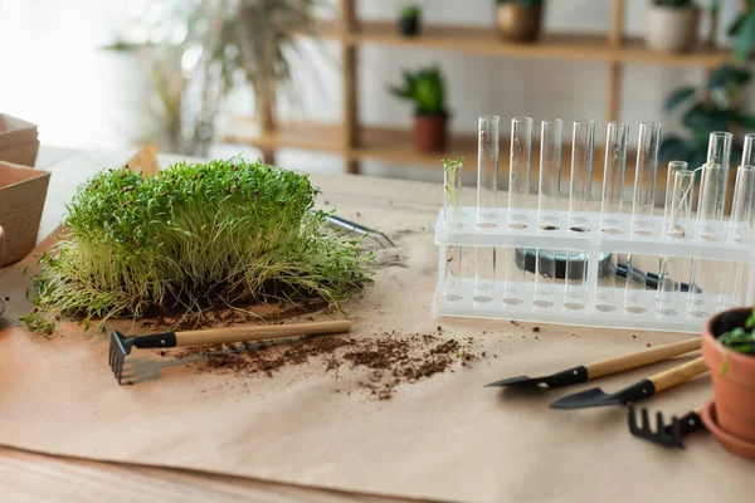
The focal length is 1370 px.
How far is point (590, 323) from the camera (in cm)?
108.2
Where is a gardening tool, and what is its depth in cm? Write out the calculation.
Location: (214, 338)
Opposite edges: (111, 348), (350, 323)
Size in the image = √((350 - 111)² + (348 - 323)²) = 240 px
Physical size ≈ 18.2 cm
Distance = focal length × physical size / size in the image = 1370 × 18.2 / 240 = 103.9 cm
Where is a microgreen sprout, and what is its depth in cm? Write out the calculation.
Location: (195, 243)
Opposite edges: (42, 258), (356, 243)
Size in the image = √((356 - 42)² + (258 - 243)²) = 314 px
Physical size ≈ 25.6 cm
Distance = focal length × physical size / size in the image = 1370 × 25.6 / 314 = 111.7 cm
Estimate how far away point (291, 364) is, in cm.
103.2
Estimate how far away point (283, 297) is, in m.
1.136
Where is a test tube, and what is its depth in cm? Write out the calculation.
Location: (579, 209)
Opposite edges: (574, 307), (584, 121)
Size in the image = √((584 - 574)² + (307 - 121)²) = 186 px
Physical size ≈ 15.1 cm
Distance = focal length × physical size / size in the image = 1370 × 15.1 / 186 = 111.2 cm
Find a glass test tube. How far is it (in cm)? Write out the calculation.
Location: (549, 206)
Opposite edges: (544, 304), (551, 121)
Size in the image = √((551 - 544)² + (304 - 121)²) = 183 px
Physical size ≈ 14.9 cm
Distance = focal length × physical size / size in the image = 1370 × 14.9 / 183 = 111.5 cm
